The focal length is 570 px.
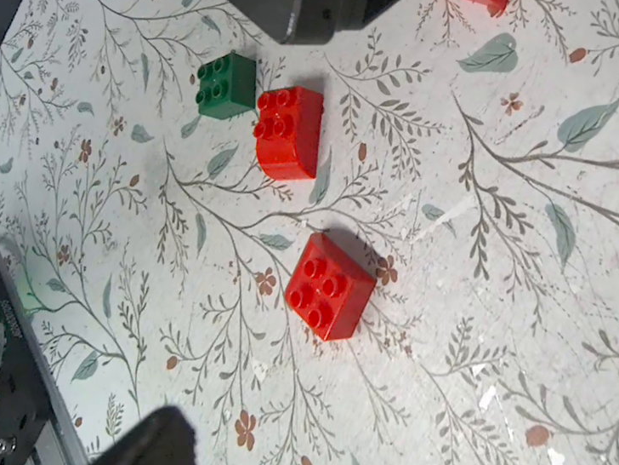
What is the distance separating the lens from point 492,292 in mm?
255

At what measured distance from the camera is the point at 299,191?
35.2cm

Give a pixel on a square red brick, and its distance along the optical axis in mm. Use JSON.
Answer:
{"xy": [331, 287], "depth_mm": 297}

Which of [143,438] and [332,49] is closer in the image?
[143,438]

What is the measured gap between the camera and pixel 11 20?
71.2cm

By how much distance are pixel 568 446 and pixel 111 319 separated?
13.35 inches

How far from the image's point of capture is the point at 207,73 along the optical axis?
39.1cm

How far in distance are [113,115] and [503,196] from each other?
360 mm

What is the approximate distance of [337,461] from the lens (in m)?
0.313

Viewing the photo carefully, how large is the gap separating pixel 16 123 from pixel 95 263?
217mm

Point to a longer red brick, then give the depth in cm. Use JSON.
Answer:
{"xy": [291, 134], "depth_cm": 33.2}

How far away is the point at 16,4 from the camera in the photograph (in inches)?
27.65

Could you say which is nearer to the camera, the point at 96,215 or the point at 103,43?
the point at 96,215

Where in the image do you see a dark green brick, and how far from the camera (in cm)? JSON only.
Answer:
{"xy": [226, 89], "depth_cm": 37.8}

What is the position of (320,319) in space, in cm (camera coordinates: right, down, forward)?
(0.8, 3.7, 29.6)

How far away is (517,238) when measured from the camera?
0.811 feet

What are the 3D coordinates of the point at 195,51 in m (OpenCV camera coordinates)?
(-0.079, -0.125, 0.443)

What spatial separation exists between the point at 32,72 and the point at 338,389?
47.1cm

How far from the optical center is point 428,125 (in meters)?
0.288

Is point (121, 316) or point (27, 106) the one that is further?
point (27, 106)
